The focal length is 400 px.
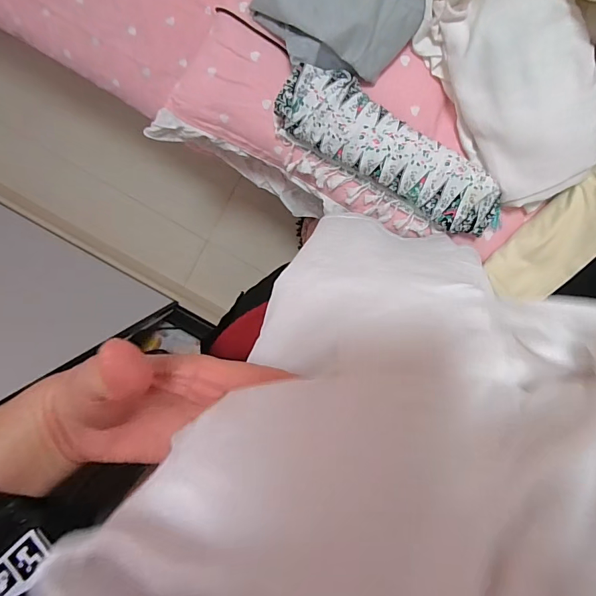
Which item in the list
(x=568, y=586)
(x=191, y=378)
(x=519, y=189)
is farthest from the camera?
(x=519, y=189)

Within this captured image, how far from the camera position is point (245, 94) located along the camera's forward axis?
55.5 cm

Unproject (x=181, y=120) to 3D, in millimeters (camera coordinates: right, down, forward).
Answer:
(-174, -275, 607)

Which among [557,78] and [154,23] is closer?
[557,78]

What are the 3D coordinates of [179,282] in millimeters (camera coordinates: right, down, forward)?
(-361, -63, 1307)

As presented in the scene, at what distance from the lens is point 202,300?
130.4 centimetres

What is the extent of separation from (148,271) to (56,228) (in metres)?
0.29

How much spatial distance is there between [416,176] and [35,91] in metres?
1.26

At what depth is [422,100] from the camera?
1.709 ft

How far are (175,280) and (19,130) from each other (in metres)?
0.64

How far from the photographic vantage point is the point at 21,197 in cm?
125.1

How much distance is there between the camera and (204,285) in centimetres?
130.6

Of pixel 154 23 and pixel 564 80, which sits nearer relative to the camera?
pixel 564 80

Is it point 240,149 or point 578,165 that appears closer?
point 578,165

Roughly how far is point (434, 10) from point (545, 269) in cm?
37.9

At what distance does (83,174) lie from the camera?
4.097ft

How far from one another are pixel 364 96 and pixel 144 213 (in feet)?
3.08

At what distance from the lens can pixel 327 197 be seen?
599mm

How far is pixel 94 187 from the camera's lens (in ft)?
4.10

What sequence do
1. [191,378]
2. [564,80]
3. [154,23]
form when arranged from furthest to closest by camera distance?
[154,23] → [564,80] → [191,378]

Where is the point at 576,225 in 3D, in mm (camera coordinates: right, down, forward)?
(385, -102, 492)

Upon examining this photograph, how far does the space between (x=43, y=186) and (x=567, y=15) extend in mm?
1375

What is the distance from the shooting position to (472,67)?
1.483ft
